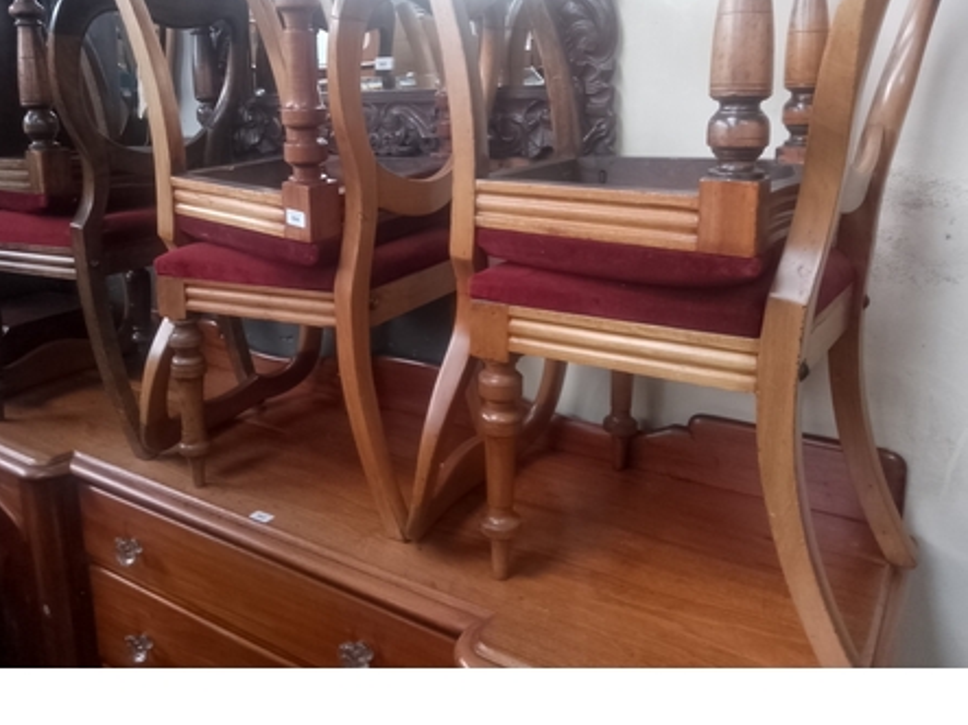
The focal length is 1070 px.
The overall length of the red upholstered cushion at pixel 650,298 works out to 0.44 m.
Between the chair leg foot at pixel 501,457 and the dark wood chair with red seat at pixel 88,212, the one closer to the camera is the chair leg foot.
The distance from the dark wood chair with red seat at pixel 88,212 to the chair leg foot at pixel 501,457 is 0.86 m.
